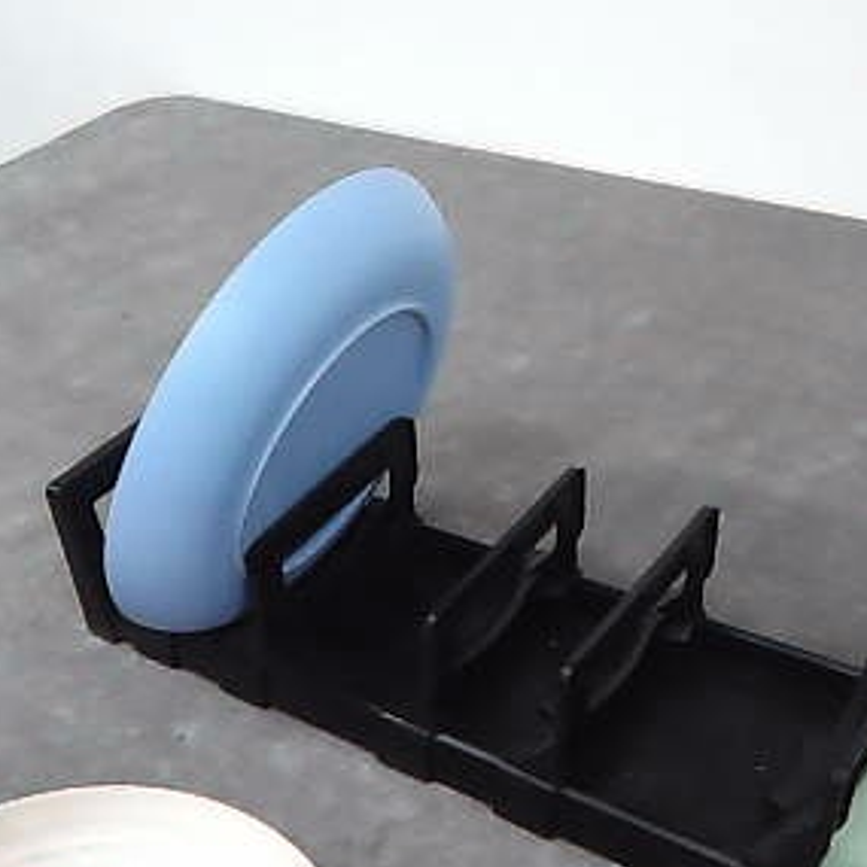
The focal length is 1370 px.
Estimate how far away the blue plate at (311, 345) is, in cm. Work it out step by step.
Real span: about 18.3 cm
Edges: (110, 586), (437, 213)
Span in the image = sqrt((437 - 110)^2 + (586 - 213)^2) = 496 px
Distance from the camera = focal length * real span / span in the image = 1370 * 18.3 / 496 = 50.5 cm
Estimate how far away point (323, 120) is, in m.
1.03
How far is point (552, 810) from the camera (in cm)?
47.8
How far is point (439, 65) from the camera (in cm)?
93.9
